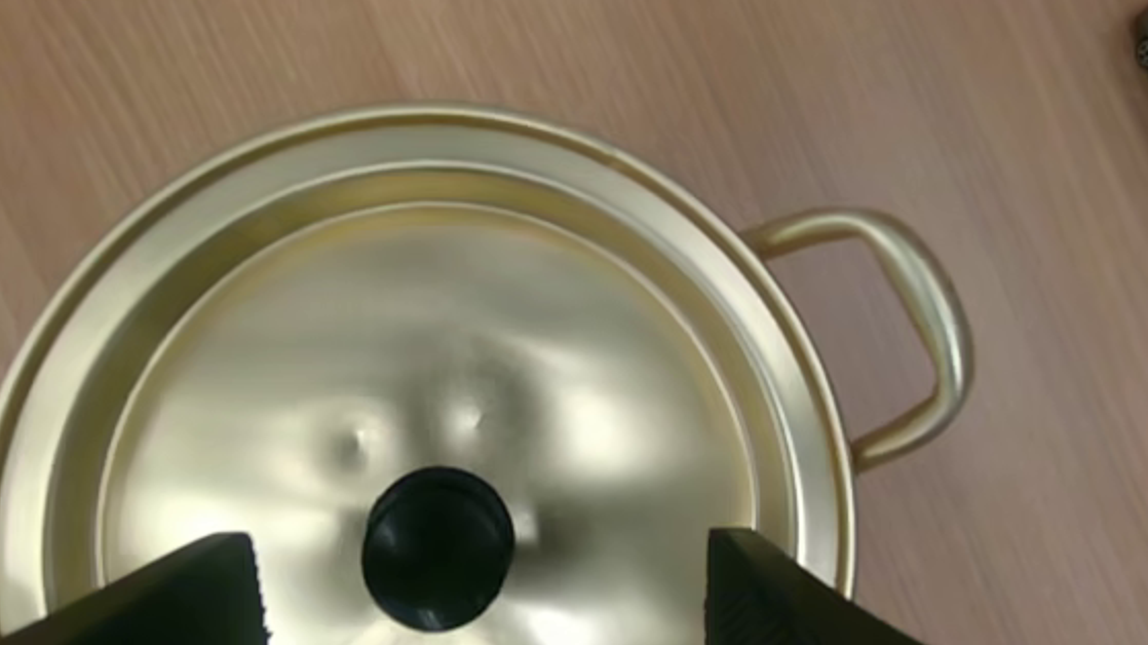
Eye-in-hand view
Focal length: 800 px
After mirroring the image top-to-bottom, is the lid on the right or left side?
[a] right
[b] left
b
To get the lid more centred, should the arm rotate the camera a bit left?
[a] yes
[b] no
a
